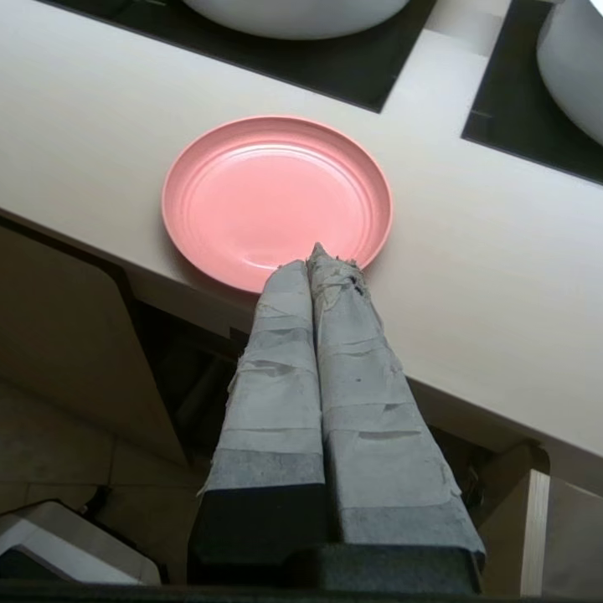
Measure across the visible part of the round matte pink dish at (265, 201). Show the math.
Physical span ≈ 19.2 cm
Opposite edges: (166, 226), (381, 173)
Span in pixels = √((381 − 166)² + (226 − 173)²) = 221 px
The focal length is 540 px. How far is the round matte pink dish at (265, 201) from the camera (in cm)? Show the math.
Depth = focal length × physical span ÷ span in pixels = 540 × 19.2 ÷ 221 = 46.9 cm
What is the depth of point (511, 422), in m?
0.394
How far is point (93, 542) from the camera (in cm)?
104.5
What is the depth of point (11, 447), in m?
1.237
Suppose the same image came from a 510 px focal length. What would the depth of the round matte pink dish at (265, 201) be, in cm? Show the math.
Depth = focal length × physical span ÷ span in pixels = 510 × 19.2 ÷ 221 = 44.3 cm
